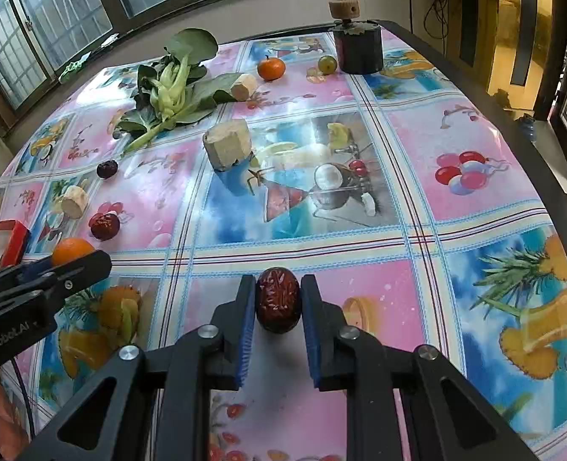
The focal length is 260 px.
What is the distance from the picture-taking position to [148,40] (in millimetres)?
811

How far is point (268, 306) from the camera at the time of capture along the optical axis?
0.340ft

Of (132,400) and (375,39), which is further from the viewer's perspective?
(375,39)

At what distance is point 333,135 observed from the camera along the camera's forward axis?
18.7cm

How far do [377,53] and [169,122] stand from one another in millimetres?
244

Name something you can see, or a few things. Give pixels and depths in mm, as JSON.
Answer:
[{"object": "red date", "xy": [278, 306], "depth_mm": 103}, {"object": "cork lid", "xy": [344, 8], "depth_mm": 189}]

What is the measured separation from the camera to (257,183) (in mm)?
174

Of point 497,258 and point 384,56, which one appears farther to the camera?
point 384,56

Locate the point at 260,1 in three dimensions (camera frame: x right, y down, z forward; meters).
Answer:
(-0.085, -0.910, 0.737)

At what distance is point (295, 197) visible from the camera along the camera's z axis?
0.161 metres

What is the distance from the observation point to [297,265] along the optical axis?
0.135 metres

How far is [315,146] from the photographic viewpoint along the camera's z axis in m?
0.184

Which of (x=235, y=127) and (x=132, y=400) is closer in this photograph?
(x=132, y=400)

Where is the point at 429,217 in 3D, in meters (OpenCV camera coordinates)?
(0.083, -0.007, 0.132)

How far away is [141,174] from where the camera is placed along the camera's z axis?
21.4 cm

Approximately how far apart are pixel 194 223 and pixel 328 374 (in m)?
0.133

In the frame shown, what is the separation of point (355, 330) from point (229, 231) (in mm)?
101

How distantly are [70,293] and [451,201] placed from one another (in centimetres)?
22.2
